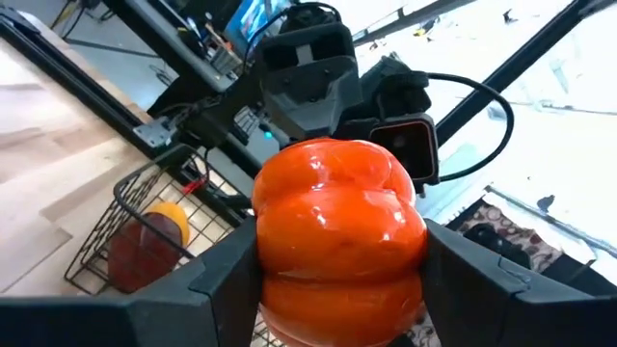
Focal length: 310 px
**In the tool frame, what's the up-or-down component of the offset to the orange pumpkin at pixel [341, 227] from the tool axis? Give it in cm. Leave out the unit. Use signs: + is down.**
-1.5

